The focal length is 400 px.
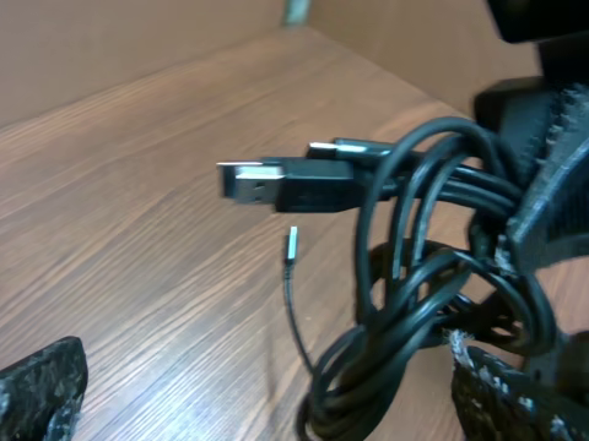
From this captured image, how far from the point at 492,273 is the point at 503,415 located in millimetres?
71

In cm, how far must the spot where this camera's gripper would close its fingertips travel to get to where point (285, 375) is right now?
36.1

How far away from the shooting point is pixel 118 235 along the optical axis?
0.493 meters

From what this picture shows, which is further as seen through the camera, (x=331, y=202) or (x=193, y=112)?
(x=193, y=112)

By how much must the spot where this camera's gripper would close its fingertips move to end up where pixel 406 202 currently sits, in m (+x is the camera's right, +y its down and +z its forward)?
(0.041, -0.039, 0.034)

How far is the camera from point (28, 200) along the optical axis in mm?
497

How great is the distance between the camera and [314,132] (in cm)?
71.1

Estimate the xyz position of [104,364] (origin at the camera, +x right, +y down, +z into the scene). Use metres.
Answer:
(-0.193, 0.147, 0.395)

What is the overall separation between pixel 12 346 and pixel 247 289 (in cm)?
25.1

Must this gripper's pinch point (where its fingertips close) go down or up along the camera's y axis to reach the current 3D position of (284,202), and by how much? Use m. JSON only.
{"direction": "up", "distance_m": 0.040}

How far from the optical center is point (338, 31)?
0.939 metres

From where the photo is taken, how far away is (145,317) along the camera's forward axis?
43.5 centimetres

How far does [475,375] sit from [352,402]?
1.93 inches

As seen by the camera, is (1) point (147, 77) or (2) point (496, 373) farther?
(1) point (147, 77)

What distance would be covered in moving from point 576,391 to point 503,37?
29.8 cm

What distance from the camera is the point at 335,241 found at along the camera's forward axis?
56.3cm

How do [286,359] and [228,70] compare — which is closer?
[286,359]

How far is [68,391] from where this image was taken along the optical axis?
0.275 ft

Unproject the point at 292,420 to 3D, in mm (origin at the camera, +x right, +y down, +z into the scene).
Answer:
(-2, 203, 402)

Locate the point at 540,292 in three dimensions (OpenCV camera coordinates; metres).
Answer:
(0.089, 0.026, 0.147)

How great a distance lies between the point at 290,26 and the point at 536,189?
3.090ft

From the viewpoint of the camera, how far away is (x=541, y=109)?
6.40 inches

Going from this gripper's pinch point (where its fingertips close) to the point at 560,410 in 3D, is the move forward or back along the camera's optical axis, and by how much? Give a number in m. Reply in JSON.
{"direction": "back", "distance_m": 0.029}

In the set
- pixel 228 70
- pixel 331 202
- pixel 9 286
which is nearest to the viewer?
pixel 331 202

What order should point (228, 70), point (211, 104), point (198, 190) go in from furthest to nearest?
point (228, 70)
point (211, 104)
point (198, 190)

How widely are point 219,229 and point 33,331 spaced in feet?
0.784

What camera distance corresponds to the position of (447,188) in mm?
134
